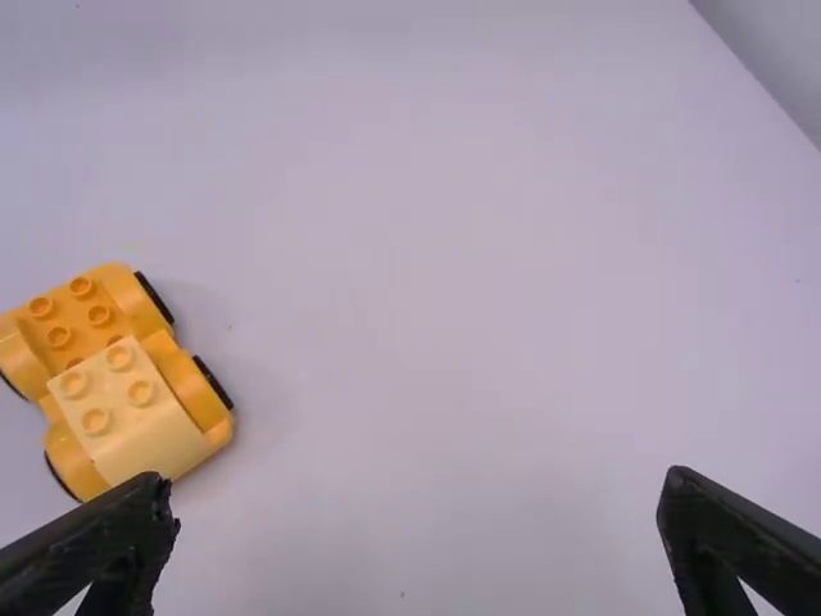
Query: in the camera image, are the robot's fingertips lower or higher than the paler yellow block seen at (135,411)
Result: lower
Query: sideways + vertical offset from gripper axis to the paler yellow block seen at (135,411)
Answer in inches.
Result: left by 3.8 inches and down by 1.3 inches
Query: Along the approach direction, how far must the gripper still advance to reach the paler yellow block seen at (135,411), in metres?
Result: 0.070 metres
